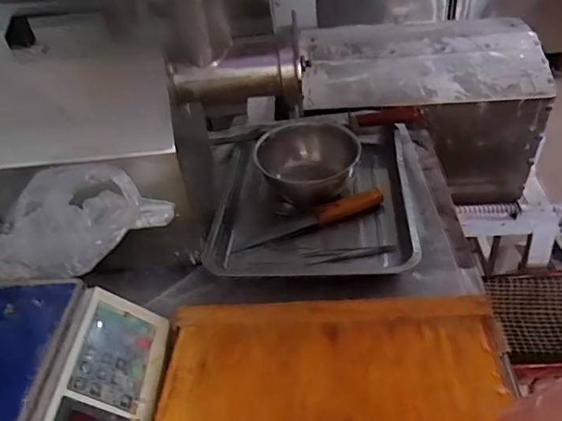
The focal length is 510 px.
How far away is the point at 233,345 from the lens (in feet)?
1.904

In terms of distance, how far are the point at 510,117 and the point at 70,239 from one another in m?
0.887

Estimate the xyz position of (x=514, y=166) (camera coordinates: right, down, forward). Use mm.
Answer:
(561, -106, 1215)

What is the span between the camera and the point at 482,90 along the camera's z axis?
1.048 metres

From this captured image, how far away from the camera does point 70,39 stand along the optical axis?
596mm

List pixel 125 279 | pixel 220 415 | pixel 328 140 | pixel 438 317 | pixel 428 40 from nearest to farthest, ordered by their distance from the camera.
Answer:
pixel 220 415
pixel 438 317
pixel 125 279
pixel 328 140
pixel 428 40

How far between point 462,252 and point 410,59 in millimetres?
570

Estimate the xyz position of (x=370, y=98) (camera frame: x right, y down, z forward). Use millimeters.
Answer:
(190, -237, 1077)

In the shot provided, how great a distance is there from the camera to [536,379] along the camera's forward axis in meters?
1.027

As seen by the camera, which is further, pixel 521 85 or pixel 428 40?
pixel 428 40

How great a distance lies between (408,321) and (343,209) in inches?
9.99

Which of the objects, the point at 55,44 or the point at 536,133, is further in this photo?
the point at 536,133

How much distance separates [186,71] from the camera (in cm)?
60.9

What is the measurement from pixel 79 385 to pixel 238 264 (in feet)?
0.887

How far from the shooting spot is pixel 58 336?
52.1 cm

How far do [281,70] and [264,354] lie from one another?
0.333 m

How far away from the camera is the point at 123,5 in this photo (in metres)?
0.534

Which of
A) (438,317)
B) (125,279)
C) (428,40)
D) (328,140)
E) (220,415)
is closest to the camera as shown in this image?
(220,415)

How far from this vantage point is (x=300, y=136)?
0.861m

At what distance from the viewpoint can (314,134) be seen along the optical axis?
0.845 metres

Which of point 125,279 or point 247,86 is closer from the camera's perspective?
point 247,86

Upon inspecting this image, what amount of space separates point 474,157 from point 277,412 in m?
0.899

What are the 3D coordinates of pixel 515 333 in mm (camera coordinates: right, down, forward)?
(509, 267, 1099)
